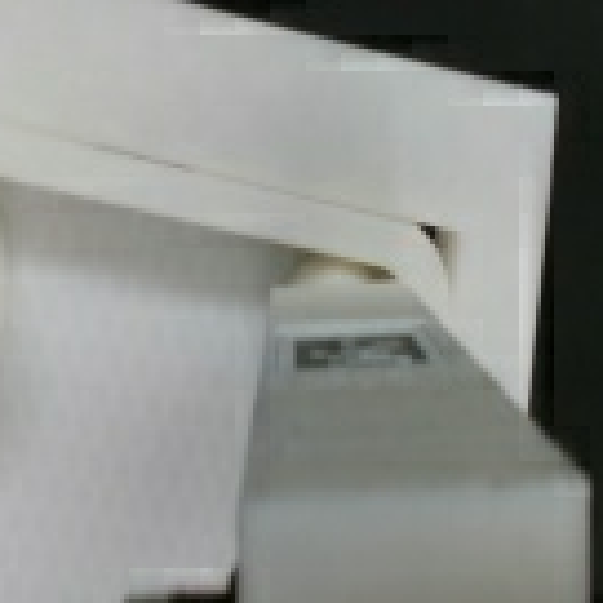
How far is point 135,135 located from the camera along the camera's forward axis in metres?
0.163

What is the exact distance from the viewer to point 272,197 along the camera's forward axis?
16.3 centimetres

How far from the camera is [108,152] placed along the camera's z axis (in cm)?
16.2

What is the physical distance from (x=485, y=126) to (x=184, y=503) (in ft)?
0.325

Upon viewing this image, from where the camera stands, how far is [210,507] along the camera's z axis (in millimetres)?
196

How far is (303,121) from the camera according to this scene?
162mm

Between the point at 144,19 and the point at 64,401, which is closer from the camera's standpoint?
the point at 144,19

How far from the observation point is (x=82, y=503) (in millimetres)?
196

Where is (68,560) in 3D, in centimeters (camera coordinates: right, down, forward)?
(-6.3, 4.0, 19.8)

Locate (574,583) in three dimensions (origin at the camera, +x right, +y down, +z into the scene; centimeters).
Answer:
(2.6, 1.5, 6.7)

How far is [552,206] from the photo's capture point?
0.190 m

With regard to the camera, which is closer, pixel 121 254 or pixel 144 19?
pixel 144 19

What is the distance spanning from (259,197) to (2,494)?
0.290ft

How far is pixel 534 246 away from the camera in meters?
0.165

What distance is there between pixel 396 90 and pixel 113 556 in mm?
106

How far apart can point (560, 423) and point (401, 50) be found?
75 millimetres

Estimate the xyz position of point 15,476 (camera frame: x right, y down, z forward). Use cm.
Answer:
(-7.6, 2.6, 19.5)

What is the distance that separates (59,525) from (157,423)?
3.1 cm

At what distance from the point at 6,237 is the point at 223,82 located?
0.066 metres

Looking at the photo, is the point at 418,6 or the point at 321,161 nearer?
the point at 321,161

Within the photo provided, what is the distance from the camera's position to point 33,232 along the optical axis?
0.187 m
